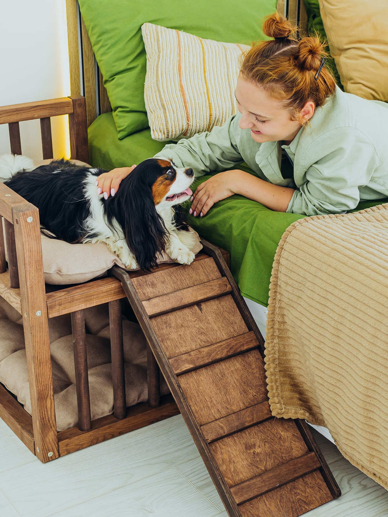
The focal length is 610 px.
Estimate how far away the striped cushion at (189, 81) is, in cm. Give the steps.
Edges: (159, 25), (159, 140)
True size ≈ 32.2 cm
Apparent size = 140 − 25 = 115 px
Depth = focal length × true size ÷ apparent size = 610 × 32.2 ÷ 115 = 170.8 cm
